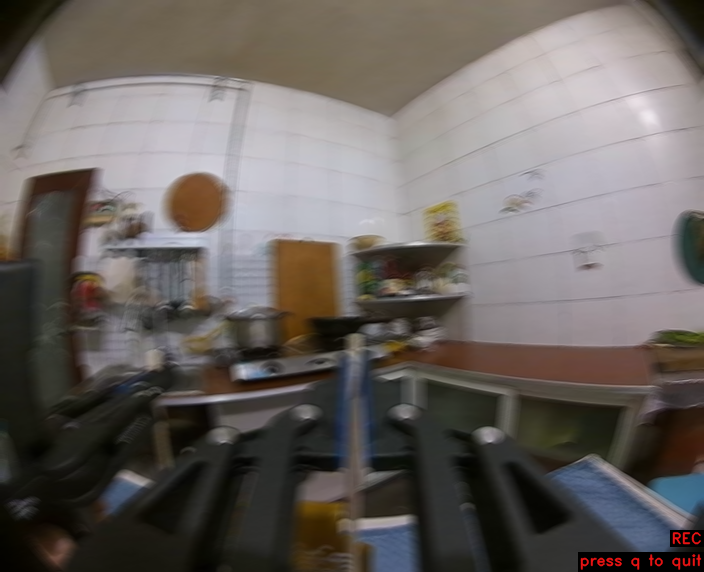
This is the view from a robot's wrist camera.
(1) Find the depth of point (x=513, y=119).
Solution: ~1.20 metres.
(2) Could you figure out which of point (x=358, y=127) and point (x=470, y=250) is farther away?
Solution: Point (x=358, y=127).
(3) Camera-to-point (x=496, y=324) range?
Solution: ~1.44 metres.
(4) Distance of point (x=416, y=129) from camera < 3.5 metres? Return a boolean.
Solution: True
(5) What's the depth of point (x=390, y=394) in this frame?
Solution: ~0.09 metres.
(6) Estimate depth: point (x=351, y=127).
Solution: ~1.93 metres.
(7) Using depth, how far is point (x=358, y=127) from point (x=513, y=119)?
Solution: ~1.24 metres.
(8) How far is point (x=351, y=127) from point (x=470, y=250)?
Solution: ~1.35 metres.
